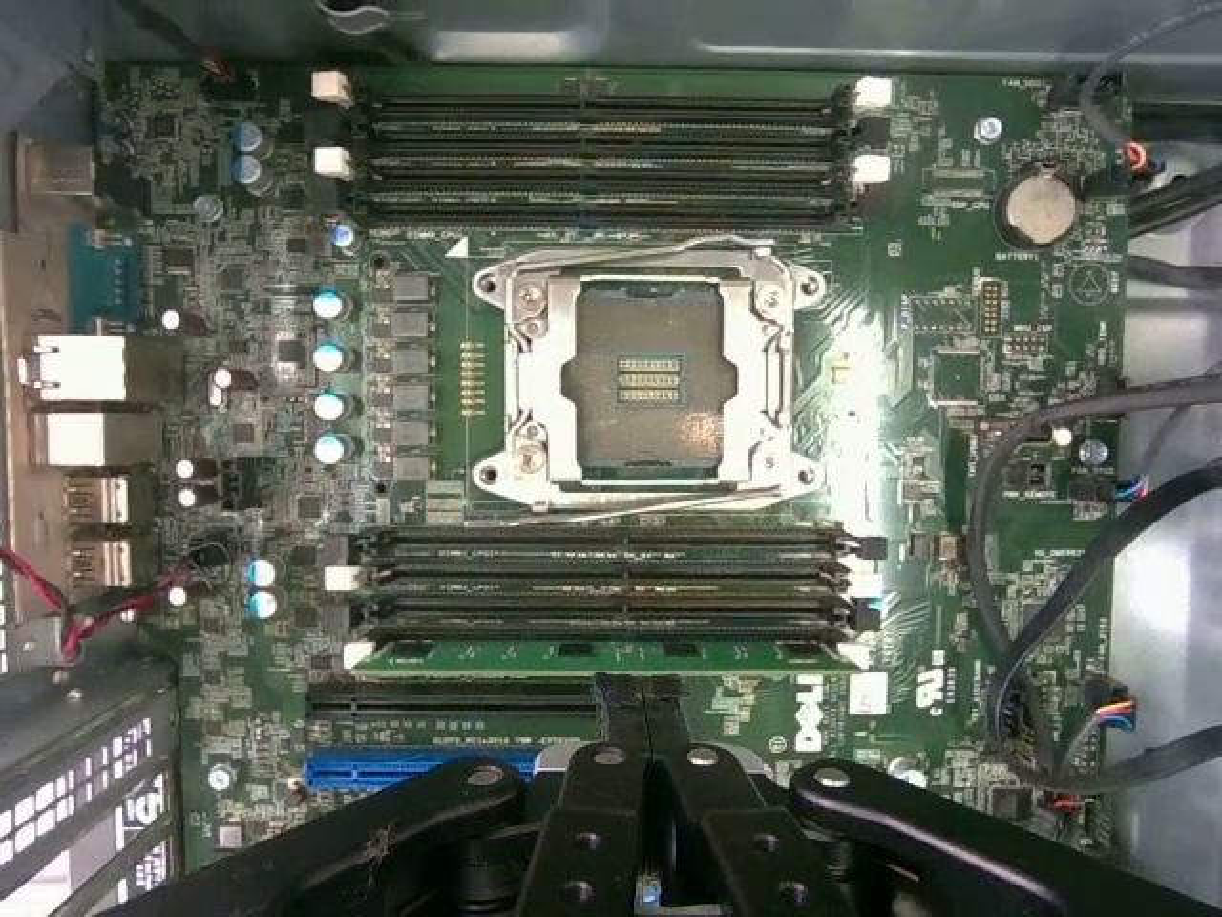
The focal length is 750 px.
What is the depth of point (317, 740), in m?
0.23
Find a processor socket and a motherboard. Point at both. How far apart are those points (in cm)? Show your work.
Processor socket: pixel (646, 354), depth ≈ 22.3 cm
Motherboard: pixel (541, 381), depth ≈ 21.8 cm
Gap across the image ≈ 3.2 cm
Depth gap = 22.3 − 21.8 = 0.5 cm
Distance = √(gap across the image² + depth gap²) = √(3.2² + 0.5²) = 3.2 cm
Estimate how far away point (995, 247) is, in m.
0.23
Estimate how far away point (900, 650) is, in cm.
23.3
